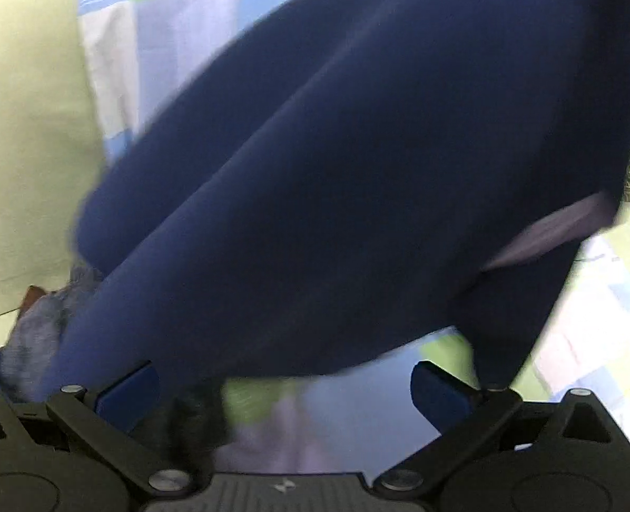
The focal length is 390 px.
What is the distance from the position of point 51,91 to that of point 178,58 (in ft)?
0.511

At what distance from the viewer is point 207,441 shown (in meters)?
0.335

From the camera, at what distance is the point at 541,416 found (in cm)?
8.0

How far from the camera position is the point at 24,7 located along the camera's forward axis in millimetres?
283

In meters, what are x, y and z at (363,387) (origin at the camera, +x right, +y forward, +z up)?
(0.056, 0.423, -0.147)

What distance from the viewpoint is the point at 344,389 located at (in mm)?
419

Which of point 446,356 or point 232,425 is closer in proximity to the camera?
point 232,425

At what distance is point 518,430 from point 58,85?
0.501 meters

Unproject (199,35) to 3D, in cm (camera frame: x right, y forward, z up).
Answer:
(-12.5, 38.2, 25.1)

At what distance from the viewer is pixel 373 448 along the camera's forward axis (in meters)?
0.375

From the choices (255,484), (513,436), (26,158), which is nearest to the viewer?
(255,484)

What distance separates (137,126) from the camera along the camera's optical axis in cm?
40.6

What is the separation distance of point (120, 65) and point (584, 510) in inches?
18.72

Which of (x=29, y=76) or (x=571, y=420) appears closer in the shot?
(x=571, y=420)

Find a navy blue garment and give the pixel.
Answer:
[366,166]

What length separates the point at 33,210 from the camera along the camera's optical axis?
418 millimetres

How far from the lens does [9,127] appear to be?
1.132 ft

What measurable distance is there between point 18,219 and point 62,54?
224 mm
